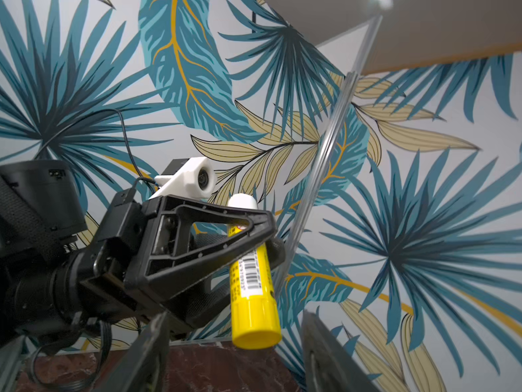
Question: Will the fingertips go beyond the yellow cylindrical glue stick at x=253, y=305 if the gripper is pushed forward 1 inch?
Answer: yes

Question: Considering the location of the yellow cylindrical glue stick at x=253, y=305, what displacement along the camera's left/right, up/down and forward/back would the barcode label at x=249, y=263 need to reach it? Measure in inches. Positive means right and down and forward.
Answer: (0.0, 0.6, -0.6)

